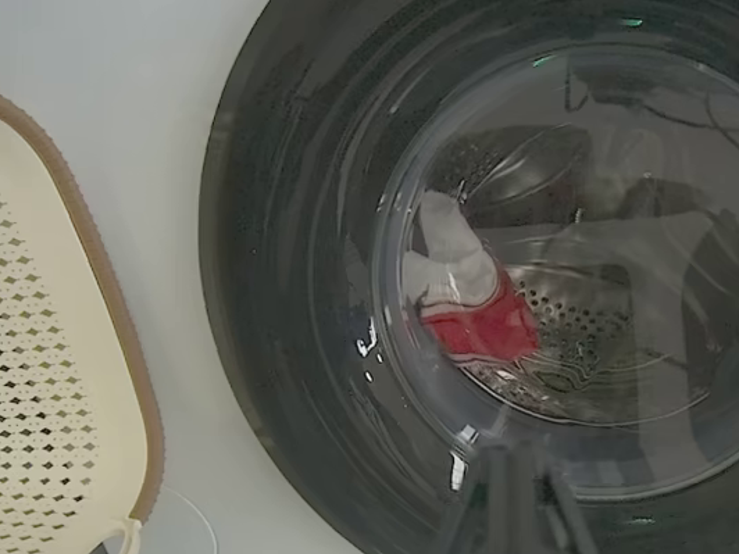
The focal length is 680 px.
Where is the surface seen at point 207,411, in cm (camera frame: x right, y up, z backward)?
(-11.4, -9.9, -51.9)

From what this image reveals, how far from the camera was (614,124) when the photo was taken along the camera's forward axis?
39.4cm

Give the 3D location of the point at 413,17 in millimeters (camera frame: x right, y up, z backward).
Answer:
(23, 128, -350)

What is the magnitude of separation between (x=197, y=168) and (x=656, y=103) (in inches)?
10.82

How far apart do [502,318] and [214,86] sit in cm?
23.7

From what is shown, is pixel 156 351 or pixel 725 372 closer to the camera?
pixel 725 372

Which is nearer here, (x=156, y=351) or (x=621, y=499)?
(x=621, y=499)

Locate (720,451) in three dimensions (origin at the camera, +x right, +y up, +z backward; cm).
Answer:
(21.9, -11.0, -38.4)

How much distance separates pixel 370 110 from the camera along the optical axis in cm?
37.8

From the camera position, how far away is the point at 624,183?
410 mm

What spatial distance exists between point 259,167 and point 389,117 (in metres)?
0.075

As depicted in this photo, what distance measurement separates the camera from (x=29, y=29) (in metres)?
0.449

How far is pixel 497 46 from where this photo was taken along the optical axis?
0.360 meters

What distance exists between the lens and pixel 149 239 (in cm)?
47.8

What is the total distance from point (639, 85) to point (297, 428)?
11.45 inches

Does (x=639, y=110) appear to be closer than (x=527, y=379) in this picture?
Yes

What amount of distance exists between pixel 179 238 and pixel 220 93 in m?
0.101

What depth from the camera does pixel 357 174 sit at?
395 millimetres

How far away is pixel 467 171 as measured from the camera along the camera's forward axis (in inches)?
17.43

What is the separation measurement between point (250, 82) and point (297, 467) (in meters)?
0.232

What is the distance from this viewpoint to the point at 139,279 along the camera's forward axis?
0.493 m
